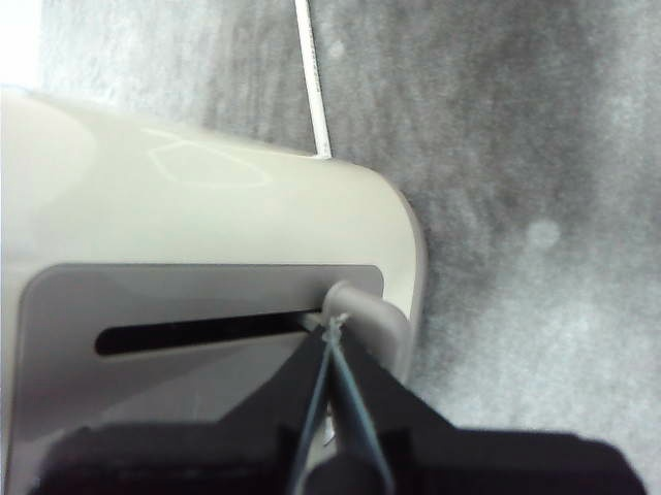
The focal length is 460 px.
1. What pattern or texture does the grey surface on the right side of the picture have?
It has a mottled pattern of lighter and darker grey patches.
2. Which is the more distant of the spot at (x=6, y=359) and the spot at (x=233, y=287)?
spot at (x=233, y=287)
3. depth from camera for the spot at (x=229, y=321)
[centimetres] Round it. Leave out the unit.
13
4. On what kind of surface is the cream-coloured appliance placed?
It is placed on a grey, mottled surface that resembles a countertop.
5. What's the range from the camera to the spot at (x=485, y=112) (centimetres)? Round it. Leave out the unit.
18
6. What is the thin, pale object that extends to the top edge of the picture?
A white cord
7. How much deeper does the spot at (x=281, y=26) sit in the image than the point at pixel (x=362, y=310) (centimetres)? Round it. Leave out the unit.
13
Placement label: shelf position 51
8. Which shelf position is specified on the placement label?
Shelf position 51
